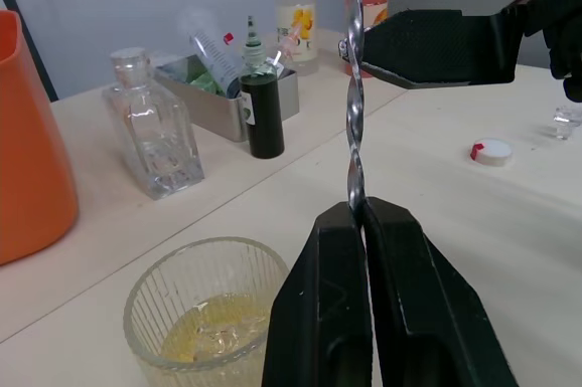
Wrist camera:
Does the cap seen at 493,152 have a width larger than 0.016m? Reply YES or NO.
YES

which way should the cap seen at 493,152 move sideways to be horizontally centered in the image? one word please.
left

